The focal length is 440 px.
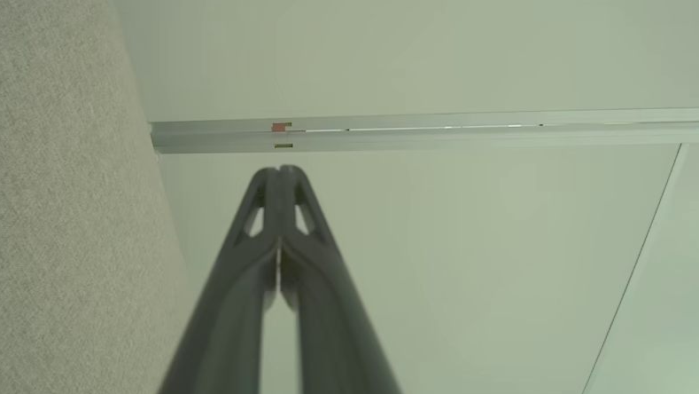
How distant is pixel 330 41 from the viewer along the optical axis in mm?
676

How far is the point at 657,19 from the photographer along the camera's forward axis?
0.708 m

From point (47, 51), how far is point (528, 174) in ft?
2.648

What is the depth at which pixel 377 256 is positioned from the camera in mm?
934

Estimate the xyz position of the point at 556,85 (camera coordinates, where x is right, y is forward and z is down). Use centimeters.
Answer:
(33.3, 75.7, -18.3)

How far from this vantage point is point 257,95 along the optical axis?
2.381 ft

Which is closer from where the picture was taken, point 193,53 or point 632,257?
point 193,53

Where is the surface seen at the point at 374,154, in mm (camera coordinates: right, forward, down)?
(44, 809, -78)

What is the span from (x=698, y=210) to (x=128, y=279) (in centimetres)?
102.7

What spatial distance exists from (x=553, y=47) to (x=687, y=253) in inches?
22.05

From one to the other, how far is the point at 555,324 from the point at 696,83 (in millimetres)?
559

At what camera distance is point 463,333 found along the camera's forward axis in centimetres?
106.5

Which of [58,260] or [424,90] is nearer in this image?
[58,260]

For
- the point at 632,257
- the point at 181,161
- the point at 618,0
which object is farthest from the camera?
the point at 632,257

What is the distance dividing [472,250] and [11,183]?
86.5 centimetres

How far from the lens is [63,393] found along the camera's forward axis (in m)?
0.242

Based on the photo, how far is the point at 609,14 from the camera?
69.4cm

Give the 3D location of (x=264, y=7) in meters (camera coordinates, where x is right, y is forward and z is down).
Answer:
(-0.128, 0.632, -0.293)

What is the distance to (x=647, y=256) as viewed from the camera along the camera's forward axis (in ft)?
3.232

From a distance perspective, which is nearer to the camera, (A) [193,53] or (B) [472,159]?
(A) [193,53]

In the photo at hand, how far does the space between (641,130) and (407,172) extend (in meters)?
0.399

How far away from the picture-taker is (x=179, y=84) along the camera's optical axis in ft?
2.288

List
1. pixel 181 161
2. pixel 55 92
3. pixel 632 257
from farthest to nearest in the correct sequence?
pixel 632 257 → pixel 181 161 → pixel 55 92
